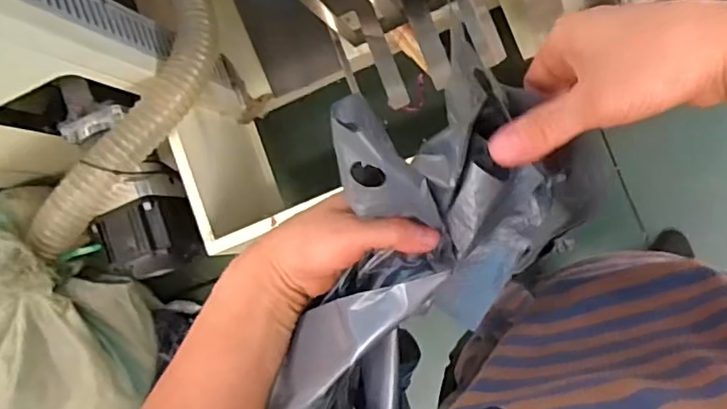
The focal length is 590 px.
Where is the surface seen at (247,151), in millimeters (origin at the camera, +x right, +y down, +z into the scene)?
(-235, -111, 1289)

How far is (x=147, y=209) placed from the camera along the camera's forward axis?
983mm

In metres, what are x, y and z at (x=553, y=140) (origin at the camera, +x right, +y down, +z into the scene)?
(0.088, -0.030, 0.262)

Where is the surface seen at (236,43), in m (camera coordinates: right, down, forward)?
(-0.242, -0.318, 1.217)

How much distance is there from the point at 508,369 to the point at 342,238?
0.121 meters

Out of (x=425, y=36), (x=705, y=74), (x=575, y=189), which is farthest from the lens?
(x=575, y=189)

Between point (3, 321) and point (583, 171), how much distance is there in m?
1.047

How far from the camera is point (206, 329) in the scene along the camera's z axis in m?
0.371

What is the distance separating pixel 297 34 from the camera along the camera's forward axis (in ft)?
4.169

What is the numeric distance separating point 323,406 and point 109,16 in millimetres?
750

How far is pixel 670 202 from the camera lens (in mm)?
1126

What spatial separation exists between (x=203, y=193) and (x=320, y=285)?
2.236 feet

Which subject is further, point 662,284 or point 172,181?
point 172,181

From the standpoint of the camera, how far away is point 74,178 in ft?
3.034

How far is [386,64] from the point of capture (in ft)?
2.989

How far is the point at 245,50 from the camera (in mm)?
1219

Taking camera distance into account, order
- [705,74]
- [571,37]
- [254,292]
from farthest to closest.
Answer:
[254,292]
[571,37]
[705,74]

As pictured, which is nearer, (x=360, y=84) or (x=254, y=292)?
(x=254, y=292)

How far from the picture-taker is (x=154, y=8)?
109.4cm

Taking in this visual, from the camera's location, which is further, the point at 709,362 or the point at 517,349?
the point at 517,349

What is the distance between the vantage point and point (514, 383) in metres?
0.301

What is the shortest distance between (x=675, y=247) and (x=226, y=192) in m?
0.893

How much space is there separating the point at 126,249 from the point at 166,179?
0.129 meters
